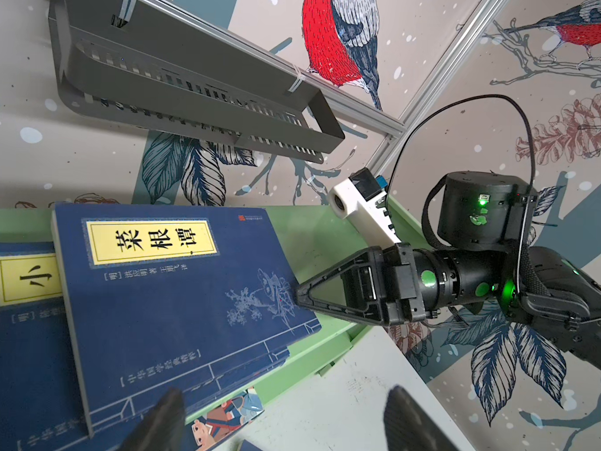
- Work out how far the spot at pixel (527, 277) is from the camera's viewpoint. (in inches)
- Roughly 11.2 in from the viewpoint.
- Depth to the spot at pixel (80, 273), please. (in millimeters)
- The camera is 178 mm from the spot at pixel (80, 273).
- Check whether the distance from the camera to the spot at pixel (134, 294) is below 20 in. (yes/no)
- yes
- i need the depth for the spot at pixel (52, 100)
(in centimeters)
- Roughly 38.6 cm from the viewpoint.
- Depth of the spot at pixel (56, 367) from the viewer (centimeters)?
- The spot at pixel (56, 367) sits about 14.8 cm away.
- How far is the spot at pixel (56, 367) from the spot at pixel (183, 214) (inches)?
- Somewhere around 5.5 in.
